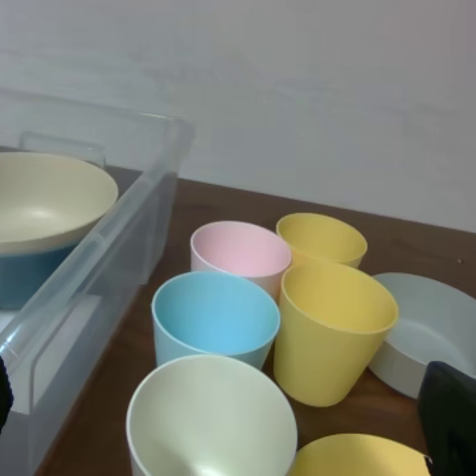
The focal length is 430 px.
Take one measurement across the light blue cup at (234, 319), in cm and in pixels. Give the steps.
True span ≈ 7.6 cm
Endpoints: (153, 316), (279, 321)
Span in pixels = sqrt((279 - 153)^2 + (321 - 316)^2) = 126 px
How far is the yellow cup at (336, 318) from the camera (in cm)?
30.4
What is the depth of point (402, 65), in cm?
50.5
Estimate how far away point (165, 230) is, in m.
0.428
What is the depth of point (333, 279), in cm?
31.8
